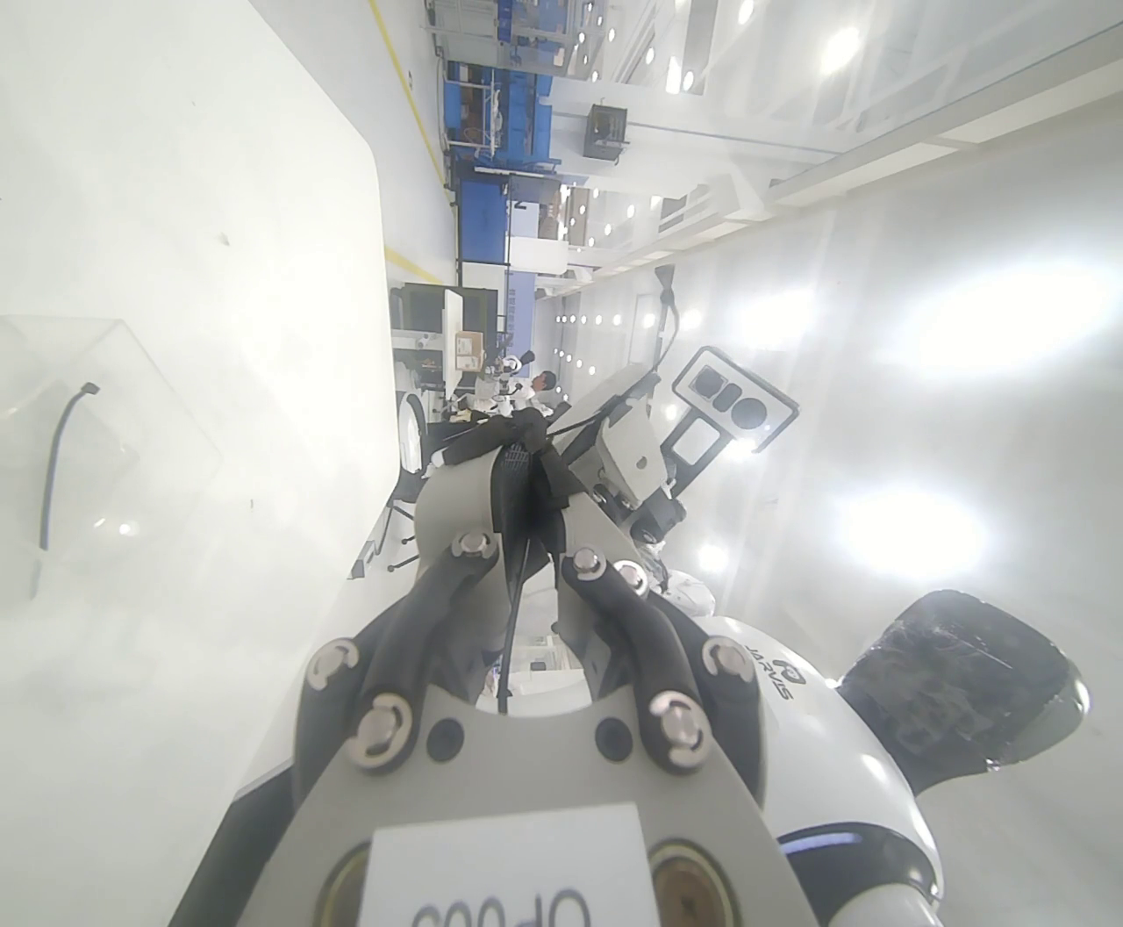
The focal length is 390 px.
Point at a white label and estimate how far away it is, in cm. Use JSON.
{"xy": [575, 867], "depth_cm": 4.9}
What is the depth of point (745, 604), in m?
4.835
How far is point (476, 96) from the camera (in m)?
4.664
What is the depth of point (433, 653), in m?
0.077
